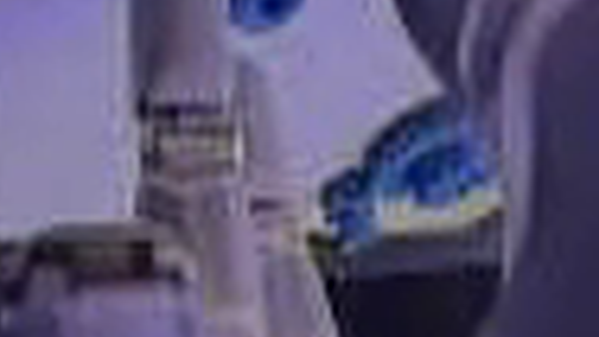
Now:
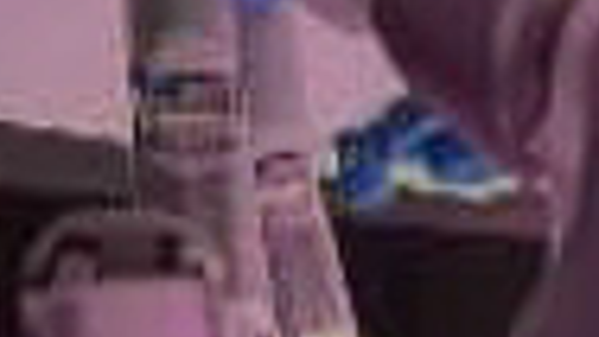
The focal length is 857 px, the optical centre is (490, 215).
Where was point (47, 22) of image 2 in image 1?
[44, 121]
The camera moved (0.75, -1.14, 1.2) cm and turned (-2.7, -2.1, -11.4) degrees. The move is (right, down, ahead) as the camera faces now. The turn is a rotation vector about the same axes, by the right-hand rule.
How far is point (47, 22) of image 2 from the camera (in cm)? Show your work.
In image 1: (44, 121)
Lens distortion: too large to triangulate
Estimated depth: about 17.4 cm
